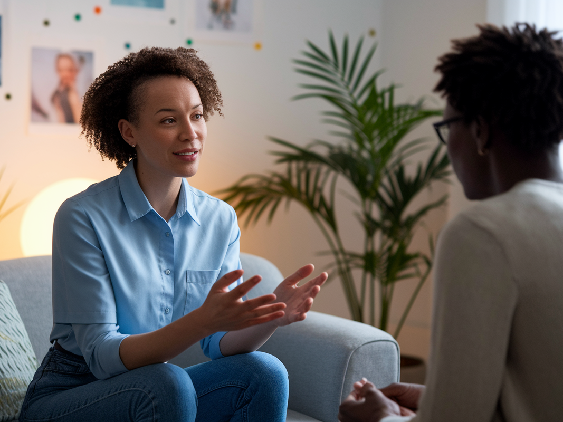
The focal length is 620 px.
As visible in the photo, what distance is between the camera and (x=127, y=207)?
1393 millimetres

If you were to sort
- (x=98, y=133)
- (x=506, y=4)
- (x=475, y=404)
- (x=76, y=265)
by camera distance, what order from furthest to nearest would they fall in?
(x=506, y=4), (x=98, y=133), (x=76, y=265), (x=475, y=404)

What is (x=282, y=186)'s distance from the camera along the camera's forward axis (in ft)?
9.29

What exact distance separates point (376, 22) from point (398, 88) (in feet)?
1.24

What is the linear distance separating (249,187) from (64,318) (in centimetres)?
169

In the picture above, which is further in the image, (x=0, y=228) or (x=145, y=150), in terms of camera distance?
(x=0, y=228)

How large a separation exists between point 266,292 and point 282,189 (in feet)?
3.76

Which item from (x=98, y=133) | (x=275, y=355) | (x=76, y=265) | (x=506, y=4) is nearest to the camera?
(x=76, y=265)

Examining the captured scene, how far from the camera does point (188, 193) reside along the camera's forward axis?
1522 mm

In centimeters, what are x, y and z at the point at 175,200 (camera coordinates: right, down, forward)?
(-26, -3, 150)

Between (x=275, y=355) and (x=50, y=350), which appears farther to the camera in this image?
(x=275, y=355)

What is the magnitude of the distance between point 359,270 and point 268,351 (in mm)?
1601

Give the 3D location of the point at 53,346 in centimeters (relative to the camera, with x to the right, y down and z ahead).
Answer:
(-50, 30, 135)

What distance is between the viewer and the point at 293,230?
3244 millimetres

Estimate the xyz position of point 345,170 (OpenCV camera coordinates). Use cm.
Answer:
(29, -18, 276)

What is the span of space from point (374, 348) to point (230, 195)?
1400mm

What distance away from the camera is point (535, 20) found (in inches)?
95.7

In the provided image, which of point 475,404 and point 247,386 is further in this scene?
point 247,386

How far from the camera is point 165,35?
2844 mm

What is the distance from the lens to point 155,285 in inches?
54.2

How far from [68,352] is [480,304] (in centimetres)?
93

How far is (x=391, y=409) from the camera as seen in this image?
0.97 m

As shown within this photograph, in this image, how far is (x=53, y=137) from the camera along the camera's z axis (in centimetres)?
268
